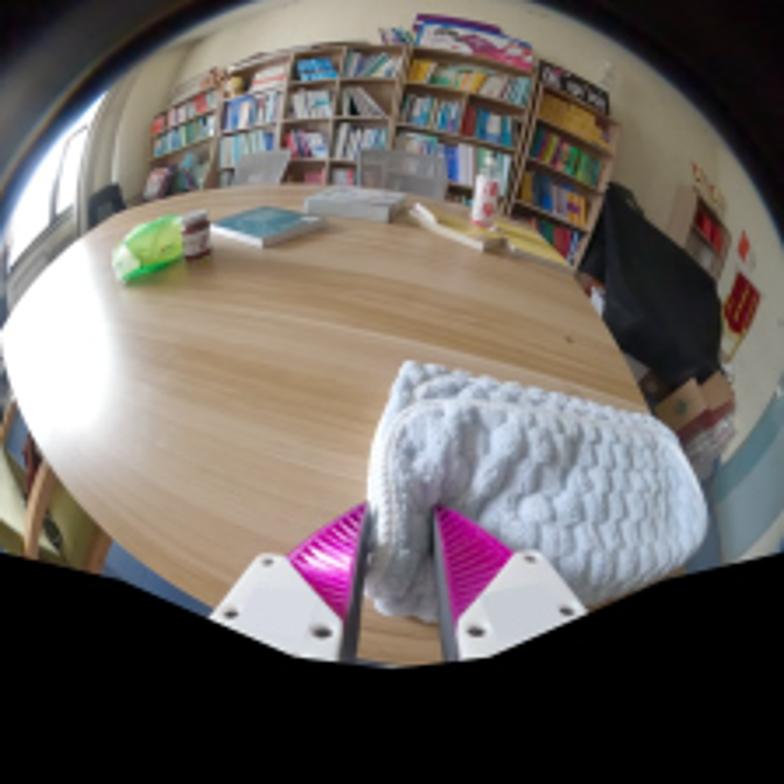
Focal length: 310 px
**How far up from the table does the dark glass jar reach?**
Its top is 87 millimeters up.

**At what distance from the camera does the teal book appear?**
It's 514 millimeters away.

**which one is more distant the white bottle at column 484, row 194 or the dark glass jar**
The white bottle is farther.

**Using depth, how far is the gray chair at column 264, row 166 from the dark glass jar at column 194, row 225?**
Somewhere around 1897 millimeters.

